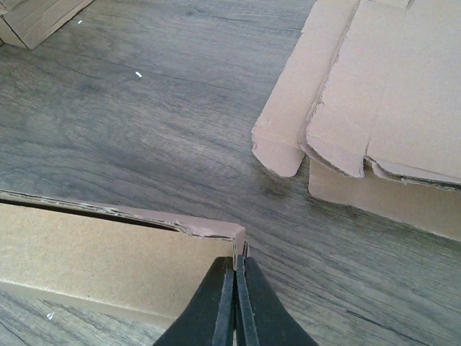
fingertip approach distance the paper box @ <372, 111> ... 21.4 centimeters
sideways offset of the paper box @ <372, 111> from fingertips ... 14.1 centimeters right
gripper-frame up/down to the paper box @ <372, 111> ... 0.8 centimeters up
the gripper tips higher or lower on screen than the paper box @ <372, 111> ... lower
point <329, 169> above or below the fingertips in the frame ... above
